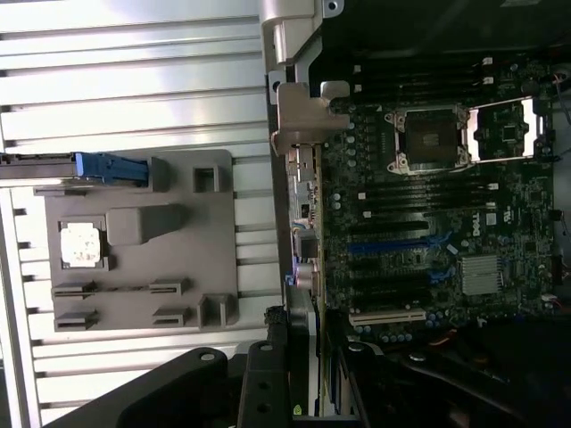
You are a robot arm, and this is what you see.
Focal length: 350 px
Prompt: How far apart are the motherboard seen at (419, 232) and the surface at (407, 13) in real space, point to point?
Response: ~222 mm

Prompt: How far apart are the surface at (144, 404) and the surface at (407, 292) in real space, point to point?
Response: ~372 mm

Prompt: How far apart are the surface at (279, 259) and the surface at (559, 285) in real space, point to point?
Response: ~332 mm

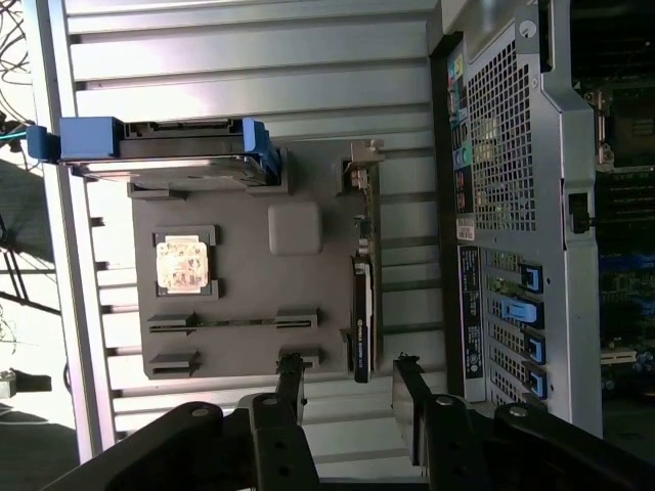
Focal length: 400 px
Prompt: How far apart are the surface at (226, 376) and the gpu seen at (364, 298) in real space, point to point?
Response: ~168 mm

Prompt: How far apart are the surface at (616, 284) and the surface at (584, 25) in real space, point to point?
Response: ~223 mm

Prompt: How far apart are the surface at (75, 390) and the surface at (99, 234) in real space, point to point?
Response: ~148 mm

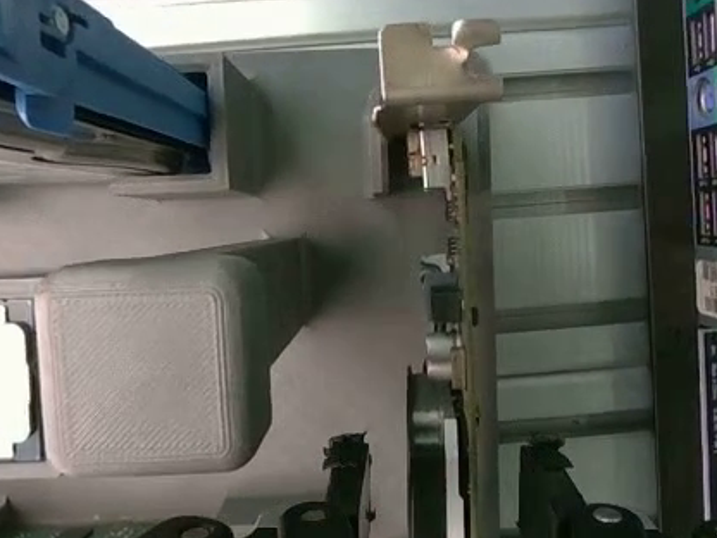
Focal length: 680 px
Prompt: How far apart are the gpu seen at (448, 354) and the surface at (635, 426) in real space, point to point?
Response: ~111 mm

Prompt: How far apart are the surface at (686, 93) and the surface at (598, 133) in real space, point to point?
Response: ~31 mm

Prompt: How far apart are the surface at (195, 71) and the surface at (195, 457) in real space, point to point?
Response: ~126 mm

